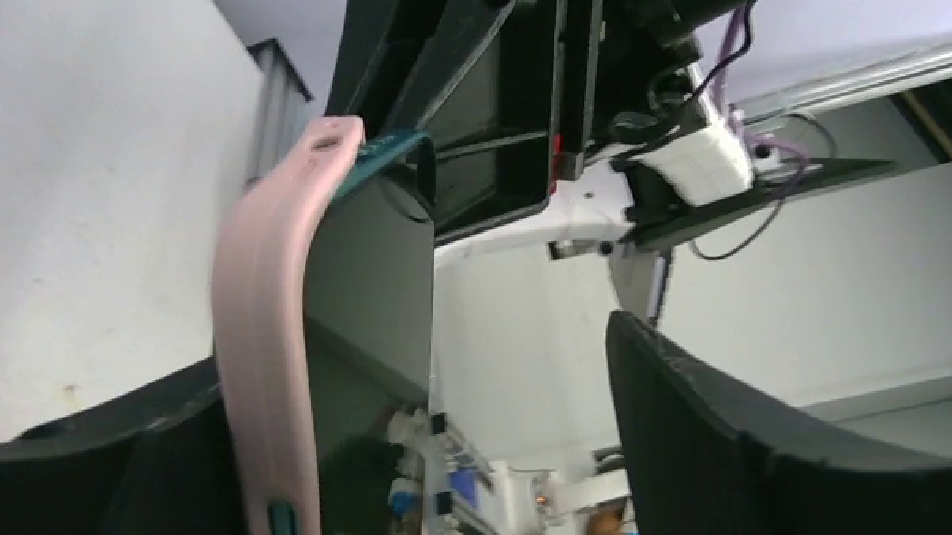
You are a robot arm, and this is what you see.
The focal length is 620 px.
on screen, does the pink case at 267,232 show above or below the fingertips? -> In the camera image, the pink case at 267,232 is above the fingertips.
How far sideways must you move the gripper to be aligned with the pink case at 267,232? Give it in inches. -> Should be 0.9 in left.
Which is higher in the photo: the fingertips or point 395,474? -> The fingertips are higher in the photo.
